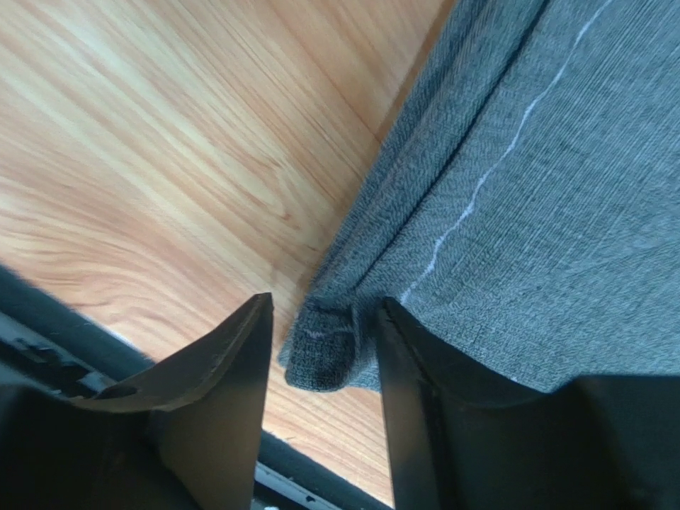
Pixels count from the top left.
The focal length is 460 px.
[INFO] pixel [338, 100] distance to camera: 128mm
[INFO] pixel [107, 292] depth (from camera): 155mm
[INFO] estimated depth of pixel [558, 288]: 164mm
[INFO] pixel [191, 26] depth value: 114mm
[INFO] pixel [207, 208] vs pixel [275, 37] farther: Pixel [207, 208]
[INFO] distance camera to pixel [360, 477]: 223mm
[INFO] pixel [338, 100] distance from pixel [558, 288]: 102mm
